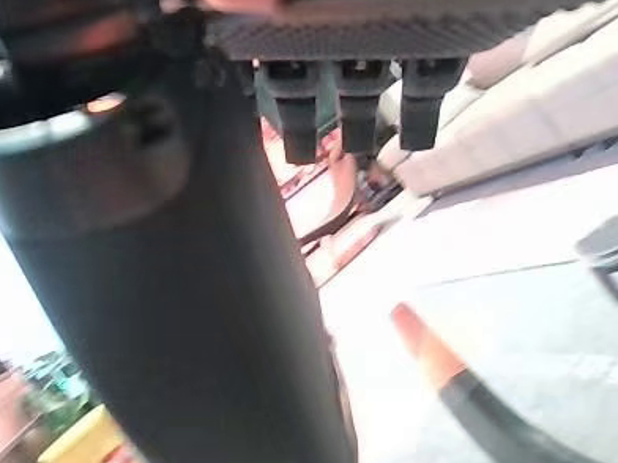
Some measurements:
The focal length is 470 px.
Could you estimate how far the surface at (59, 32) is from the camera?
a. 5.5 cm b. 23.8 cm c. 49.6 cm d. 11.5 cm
a
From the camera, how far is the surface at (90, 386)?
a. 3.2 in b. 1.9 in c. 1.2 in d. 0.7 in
a
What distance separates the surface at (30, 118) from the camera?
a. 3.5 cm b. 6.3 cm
b
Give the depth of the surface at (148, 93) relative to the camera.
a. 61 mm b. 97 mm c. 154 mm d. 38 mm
a
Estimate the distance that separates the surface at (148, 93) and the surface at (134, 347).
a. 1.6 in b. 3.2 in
a
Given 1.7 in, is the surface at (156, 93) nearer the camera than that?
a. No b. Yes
a
